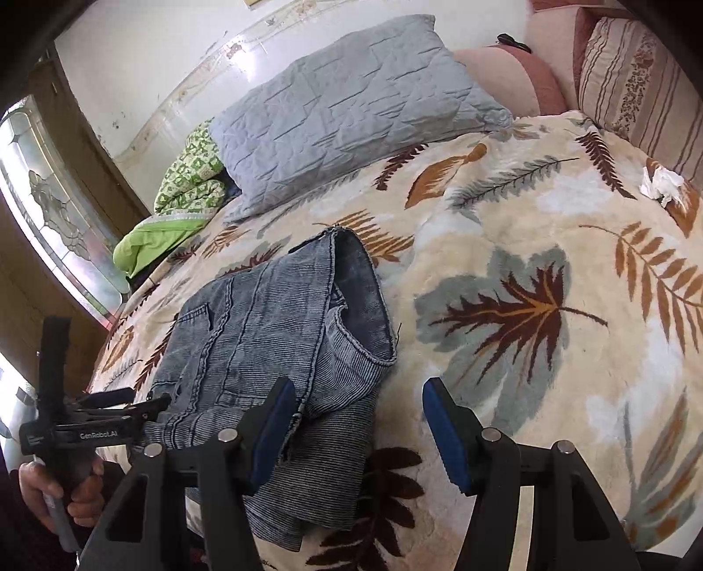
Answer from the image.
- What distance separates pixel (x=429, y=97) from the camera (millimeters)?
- 364 mm.
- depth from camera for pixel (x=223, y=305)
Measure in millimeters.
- 237 mm.
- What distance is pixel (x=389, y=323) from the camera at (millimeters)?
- 177 mm.
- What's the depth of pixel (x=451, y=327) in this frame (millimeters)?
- 167 mm.
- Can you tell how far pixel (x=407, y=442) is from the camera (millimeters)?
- 137 mm.
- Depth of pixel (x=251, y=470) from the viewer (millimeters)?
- 63 mm.
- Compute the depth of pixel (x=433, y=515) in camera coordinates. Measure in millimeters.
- 106 mm.
